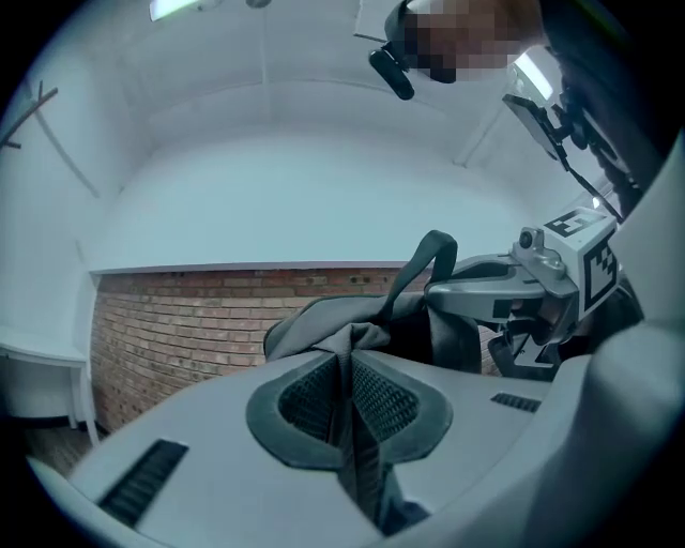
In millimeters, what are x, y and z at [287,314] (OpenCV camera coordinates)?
(-285, 208, 767)

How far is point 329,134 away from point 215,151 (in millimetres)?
1069

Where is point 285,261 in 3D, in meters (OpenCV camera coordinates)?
(-0.280, -0.050, 0.738)

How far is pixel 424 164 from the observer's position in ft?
4.339

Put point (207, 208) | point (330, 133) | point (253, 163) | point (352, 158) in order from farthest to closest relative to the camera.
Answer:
1. point (330, 133)
2. point (352, 158)
3. point (253, 163)
4. point (207, 208)

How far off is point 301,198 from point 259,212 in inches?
10.07

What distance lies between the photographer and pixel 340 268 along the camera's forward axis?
2.965 feet

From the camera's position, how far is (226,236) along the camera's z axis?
743mm

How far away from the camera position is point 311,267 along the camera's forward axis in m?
0.801

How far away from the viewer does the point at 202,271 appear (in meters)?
0.710

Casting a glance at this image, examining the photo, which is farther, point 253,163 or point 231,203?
point 253,163

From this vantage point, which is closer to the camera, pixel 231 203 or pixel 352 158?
pixel 231 203

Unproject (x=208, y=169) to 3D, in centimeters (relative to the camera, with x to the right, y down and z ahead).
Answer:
(-107.1, -80.8, 92.0)

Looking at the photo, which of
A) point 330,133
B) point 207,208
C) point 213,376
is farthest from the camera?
point 330,133

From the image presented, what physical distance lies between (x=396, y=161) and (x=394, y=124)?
2.409ft

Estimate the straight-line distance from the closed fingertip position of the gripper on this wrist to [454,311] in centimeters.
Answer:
10.1

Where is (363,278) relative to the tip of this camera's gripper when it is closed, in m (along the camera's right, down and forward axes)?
(0.096, -0.017, 0.788)

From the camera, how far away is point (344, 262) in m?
0.803

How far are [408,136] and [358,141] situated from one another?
82.4 cm

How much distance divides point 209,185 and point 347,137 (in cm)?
127.1

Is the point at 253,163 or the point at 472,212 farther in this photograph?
the point at 472,212

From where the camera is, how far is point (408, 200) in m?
1.041

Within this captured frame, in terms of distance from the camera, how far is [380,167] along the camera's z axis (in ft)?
3.787

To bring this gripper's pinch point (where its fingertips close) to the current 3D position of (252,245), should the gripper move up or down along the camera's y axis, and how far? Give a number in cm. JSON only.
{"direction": "up", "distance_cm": 18.8}

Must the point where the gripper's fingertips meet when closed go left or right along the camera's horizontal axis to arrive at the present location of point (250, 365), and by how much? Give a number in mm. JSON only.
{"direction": "left", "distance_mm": 452}

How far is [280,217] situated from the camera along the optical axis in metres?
0.829

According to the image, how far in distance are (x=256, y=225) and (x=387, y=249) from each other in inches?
28.40
